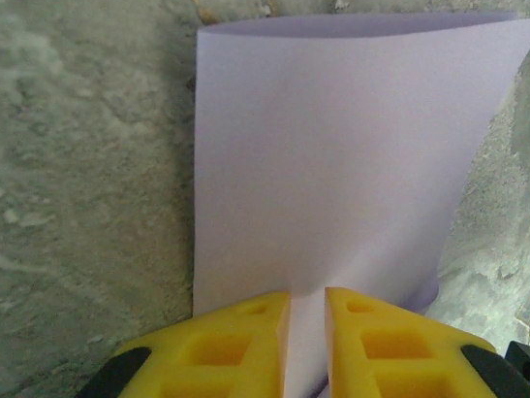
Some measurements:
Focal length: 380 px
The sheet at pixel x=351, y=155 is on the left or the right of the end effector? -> right
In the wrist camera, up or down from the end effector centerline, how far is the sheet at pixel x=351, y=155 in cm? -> 3.8 centimeters up
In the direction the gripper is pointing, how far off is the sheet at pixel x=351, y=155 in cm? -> 0.7 centimeters
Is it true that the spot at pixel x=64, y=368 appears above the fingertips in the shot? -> no
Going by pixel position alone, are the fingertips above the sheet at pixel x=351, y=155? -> no
